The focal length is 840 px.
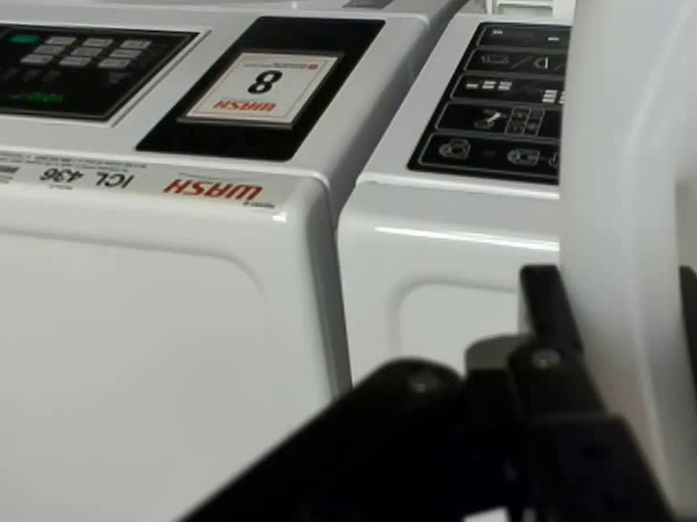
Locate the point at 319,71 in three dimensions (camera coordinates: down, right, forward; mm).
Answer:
(-134, -20, 596)

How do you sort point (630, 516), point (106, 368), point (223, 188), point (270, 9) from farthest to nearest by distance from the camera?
point (270, 9)
point (106, 368)
point (223, 188)
point (630, 516)

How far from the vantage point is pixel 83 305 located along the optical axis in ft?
1.88

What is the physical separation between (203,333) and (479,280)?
190mm

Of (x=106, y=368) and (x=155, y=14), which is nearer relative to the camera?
(x=106, y=368)

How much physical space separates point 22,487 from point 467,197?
0.46 m

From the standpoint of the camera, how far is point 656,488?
89 millimetres

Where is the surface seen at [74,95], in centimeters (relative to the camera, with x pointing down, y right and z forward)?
(-11.7, -19.0, 61.6)

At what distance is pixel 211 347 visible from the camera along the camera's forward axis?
1.811 ft

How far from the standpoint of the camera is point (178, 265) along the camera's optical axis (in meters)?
0.52

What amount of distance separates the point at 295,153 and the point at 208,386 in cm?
16.9

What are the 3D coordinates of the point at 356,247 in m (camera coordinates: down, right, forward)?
(-0.008, 0.005, 0.469)

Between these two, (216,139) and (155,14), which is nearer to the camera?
(216,139)

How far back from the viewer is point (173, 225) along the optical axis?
19.90 inches

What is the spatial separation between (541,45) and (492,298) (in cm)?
22.5

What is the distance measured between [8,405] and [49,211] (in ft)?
0.65

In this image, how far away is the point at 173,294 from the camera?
1.765ft

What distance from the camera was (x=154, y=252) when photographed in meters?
0.53

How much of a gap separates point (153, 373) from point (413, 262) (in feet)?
0.72

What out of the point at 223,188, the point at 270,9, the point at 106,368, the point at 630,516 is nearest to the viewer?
the point at 630,516

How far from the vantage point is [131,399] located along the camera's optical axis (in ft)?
1.99

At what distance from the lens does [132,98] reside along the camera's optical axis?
60.2cm
